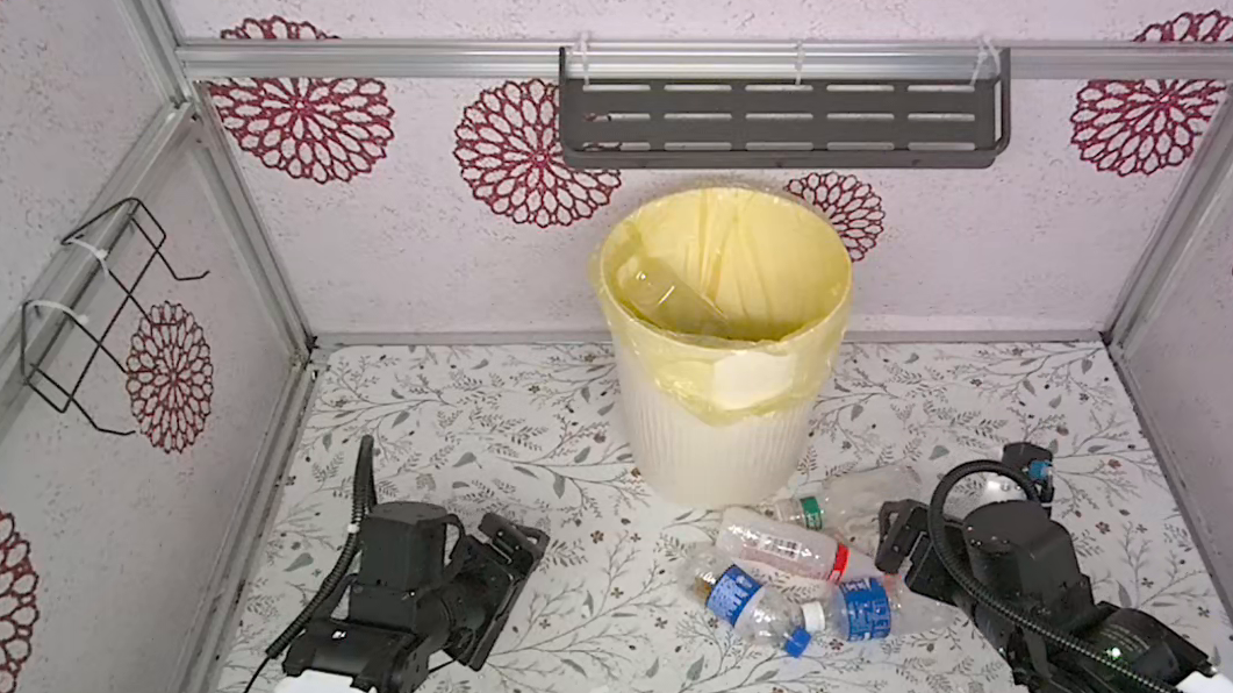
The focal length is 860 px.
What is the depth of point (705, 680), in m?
0.919
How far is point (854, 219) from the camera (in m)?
1.141
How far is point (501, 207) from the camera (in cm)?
111.3
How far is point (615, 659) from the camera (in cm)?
93.2
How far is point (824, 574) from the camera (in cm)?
96.4
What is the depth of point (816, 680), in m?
0.914
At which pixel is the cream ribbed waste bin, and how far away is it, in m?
(664, 443), 1.108 m
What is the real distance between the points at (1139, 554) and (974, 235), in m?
0.452
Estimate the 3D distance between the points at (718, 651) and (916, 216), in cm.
61.8
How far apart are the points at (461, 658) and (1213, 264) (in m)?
1.009
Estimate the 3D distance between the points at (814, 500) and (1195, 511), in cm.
51.3
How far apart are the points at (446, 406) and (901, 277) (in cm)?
65.4
